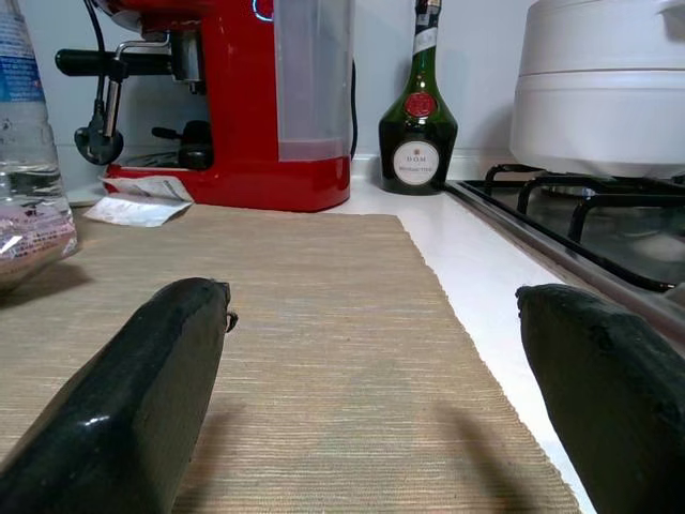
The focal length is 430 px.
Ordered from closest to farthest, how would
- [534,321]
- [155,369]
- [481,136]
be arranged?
[155,369], [534,321], [481,136]

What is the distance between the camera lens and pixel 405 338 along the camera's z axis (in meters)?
0.196

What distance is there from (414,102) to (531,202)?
18.4cm

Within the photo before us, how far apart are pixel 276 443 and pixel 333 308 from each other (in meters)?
0.096

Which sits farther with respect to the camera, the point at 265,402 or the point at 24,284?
the point at 24,284

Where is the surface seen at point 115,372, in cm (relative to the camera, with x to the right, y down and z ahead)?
(-3.2, 1.7, 6.0)

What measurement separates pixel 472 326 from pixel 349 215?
215mm

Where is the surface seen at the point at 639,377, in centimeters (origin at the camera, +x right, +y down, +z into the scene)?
(4.3, 1.8, 6.3)

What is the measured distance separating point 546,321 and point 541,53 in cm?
43.6

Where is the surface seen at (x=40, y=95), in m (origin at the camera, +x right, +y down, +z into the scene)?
(-0.174, -0.091, 0.250)

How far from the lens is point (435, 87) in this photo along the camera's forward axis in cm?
52.1

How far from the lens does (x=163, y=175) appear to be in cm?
42.5

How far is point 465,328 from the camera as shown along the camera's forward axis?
0.688ft

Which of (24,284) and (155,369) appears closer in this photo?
(155,369)

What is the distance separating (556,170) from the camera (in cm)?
44.2

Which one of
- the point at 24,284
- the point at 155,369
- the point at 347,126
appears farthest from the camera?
the point at 347,126

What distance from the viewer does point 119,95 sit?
427 mm

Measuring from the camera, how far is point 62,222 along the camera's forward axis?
25.7 centimetres

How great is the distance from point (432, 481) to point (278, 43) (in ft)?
1.228

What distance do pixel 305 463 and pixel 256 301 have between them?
11.3 cm

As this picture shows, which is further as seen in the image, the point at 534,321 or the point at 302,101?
the point at 302,101

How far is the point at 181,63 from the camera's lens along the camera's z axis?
45.0 centimetres

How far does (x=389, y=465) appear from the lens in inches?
5.00
